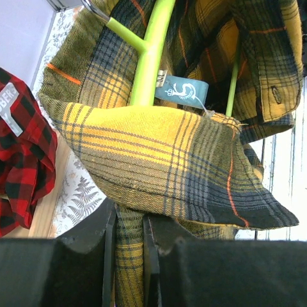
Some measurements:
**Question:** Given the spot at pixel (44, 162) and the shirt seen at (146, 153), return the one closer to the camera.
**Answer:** The shirt seen at (146, 153).

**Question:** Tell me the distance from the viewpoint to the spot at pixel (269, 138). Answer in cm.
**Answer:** 47.8 cm.

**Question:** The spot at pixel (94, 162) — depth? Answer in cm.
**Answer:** 9.3 cm.

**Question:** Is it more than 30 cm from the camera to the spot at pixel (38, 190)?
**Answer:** Yes.

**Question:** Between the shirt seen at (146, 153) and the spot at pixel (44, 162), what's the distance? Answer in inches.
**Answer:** 17.6 in.

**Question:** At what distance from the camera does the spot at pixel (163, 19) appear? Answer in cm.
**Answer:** 12.1 cm.

